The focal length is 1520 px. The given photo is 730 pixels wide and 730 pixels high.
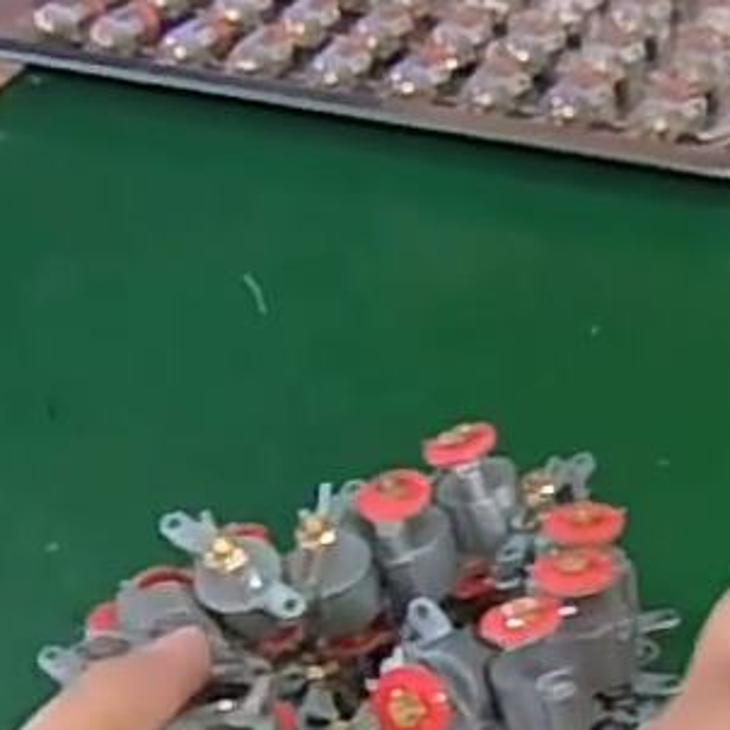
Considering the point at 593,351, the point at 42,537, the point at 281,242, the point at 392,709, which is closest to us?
the point at 392,709

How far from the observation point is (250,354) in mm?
462

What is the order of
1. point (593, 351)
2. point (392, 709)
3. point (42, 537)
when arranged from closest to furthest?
point (392, 709) → point (42, 537) → point (593, 351)

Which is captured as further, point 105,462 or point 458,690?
point 105,462

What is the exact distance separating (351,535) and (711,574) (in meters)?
0.11

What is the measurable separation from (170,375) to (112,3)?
0.23 meters

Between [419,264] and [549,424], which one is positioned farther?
[419,264]

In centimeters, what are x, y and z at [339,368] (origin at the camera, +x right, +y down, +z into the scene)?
(-0.7, 0.1, 45.7)

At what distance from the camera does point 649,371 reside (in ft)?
1.45

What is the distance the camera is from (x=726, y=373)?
43.3cm

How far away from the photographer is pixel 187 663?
255 millimetres

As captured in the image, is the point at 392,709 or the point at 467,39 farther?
the point at 467,39

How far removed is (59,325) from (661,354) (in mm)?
183

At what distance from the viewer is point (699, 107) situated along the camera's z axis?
0.53 m

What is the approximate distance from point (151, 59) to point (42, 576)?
0.26m

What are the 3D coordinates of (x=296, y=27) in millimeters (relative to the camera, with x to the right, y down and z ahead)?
(-26, -129, 605)

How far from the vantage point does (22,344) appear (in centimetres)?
46.9

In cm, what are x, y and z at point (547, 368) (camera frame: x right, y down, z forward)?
(5.4, 0.1, 45.0)

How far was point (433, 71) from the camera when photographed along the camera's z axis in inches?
22.33

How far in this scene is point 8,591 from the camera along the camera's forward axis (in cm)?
38.8

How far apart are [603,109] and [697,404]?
0.15 metres

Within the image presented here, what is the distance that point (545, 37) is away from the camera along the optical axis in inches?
22.86
